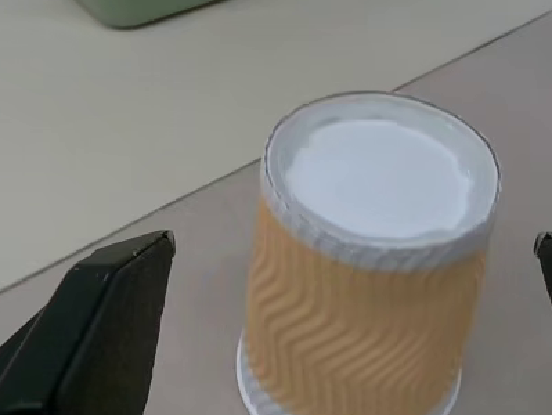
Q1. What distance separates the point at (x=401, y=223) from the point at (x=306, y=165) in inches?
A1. 1.0 in

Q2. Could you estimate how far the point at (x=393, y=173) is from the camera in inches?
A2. 4.5 in

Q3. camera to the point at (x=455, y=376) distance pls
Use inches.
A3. 5.7 in

